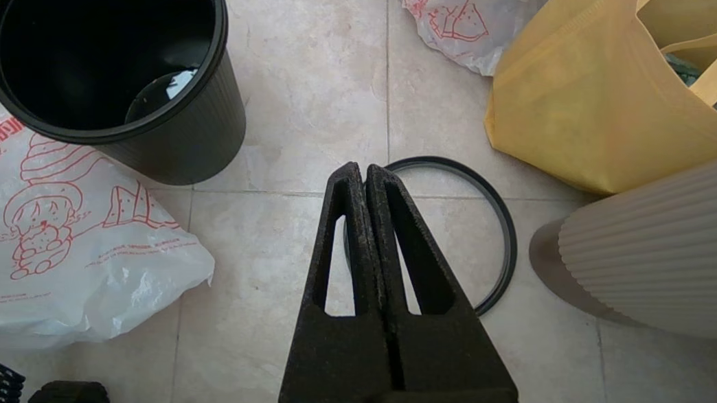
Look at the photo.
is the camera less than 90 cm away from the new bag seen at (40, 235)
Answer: yes
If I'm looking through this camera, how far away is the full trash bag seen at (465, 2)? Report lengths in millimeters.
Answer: 655 mm
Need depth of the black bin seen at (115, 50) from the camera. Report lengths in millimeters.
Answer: 597 mm
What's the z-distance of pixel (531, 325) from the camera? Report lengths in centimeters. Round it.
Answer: 66 cm
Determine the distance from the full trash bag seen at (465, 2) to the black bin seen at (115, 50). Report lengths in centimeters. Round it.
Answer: 51 cm
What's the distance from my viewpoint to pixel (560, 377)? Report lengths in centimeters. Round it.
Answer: 65 cm
